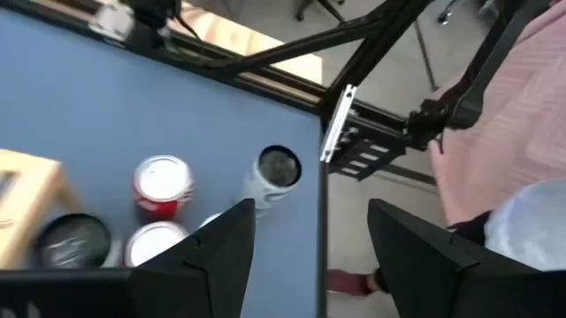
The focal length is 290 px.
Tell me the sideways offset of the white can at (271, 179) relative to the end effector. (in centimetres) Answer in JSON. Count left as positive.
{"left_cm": 3}
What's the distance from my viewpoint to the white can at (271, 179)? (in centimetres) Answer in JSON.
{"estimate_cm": 32}
